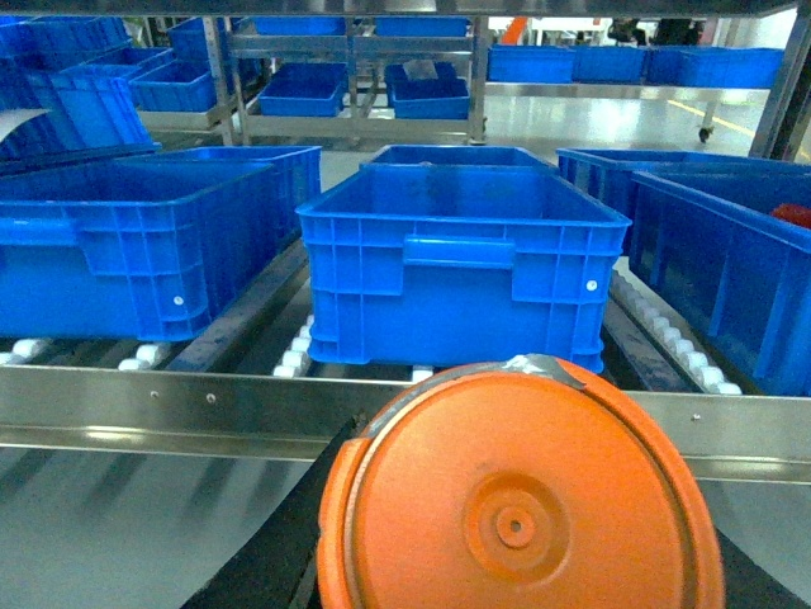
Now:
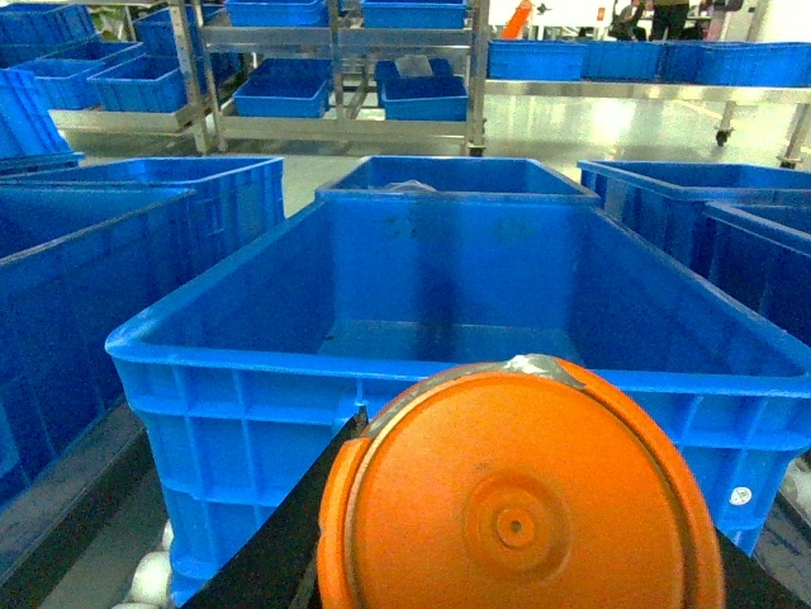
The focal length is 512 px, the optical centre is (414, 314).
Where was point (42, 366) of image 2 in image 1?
[214, 256]
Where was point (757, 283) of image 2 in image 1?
[658, 221]
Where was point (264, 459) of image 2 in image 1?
[367, 268]
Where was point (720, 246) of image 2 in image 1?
[640, 200]
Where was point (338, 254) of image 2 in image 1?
[376, 207]
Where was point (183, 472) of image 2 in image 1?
[325, 279]
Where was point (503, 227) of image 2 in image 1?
[491, 188]
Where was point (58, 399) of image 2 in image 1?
[220, 278]
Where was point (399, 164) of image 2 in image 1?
[413, 151]
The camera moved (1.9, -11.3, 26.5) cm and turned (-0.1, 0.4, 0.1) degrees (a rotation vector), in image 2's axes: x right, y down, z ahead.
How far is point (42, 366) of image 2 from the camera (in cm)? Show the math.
Same point in image 1: (214, 256)
Lens distortion: small
Corrected for the turn = (214, 256) rotated by (0.1, -0.4, -0.1) degrees = (210, 255)
Disparity in x = 210 - 42 = 168 px
Pixels from centre = 210 - 414 = -204 px
Depth = (focal length * move right - pixels from centre * move ahead) / disparity = (512 * 1.9 - (-204) * 26.5) / 168 = (972.8 - (-5406)) / 168 = 6378.8 / 168 = 38.0 cm
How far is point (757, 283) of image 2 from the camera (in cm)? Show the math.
Same point in image 1: (658, 221)
Lens distortion: small
Corrected for the turn = (658, 221) rotated by (0.1, -0.4, -0.1) degrees = (654, 220)
Disparity in x = 654 - 757 = -103 px
Pixels from centre = 654 - 414 = 240 px
Depth = (focal length * move right - pixels from centre * move ahead) / disparity = (512 * 1.9 - 240 * 26.5) / (-103) = (972.8 - 6360) / (-103) = -5387.2 / (-103) = 52.3 cm
